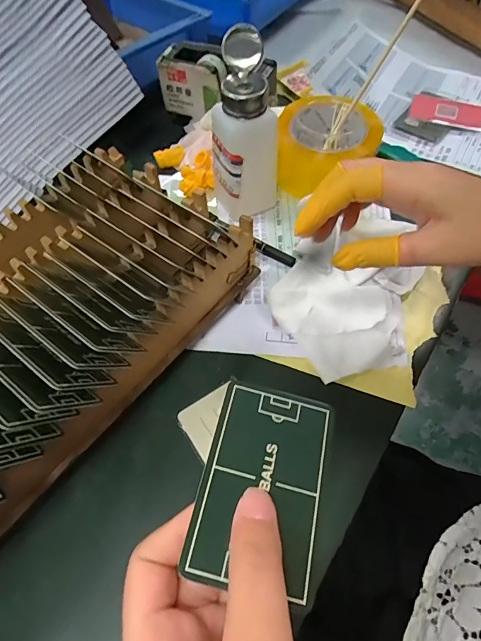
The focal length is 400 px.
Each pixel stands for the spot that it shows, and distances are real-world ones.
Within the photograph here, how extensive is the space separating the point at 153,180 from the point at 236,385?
237 mm

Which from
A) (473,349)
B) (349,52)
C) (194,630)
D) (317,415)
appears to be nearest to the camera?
(194,630)

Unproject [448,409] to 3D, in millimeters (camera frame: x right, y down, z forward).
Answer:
(549, 235, 1049)

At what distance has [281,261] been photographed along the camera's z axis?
1.272ft

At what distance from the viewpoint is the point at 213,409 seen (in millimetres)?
311

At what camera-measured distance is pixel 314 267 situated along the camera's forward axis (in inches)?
14.53

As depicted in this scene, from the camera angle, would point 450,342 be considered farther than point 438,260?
Yes

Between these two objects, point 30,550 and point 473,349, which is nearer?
point 30,550

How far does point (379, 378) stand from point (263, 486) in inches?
7.19

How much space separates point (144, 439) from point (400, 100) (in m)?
0.518

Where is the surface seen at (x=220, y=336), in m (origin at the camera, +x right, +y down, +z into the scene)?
(-0.018, 0.014, 0.346)

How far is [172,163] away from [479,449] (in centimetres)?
98.2

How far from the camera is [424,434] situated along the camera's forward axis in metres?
1.039

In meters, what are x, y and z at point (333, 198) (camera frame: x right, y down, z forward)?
(0.059, -0.077, 0.250)

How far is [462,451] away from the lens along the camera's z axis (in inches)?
38.00

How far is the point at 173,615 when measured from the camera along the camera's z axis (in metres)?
0.153

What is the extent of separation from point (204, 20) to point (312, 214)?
1.231 feet

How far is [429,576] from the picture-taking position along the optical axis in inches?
13.38

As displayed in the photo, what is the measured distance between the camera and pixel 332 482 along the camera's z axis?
10.97 inches

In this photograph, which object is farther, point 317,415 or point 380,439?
point 380,439

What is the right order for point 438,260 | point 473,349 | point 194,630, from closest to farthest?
point 194,630
point 438,260
point 473,349

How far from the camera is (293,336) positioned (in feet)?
1.109

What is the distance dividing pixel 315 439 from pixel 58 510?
204mm
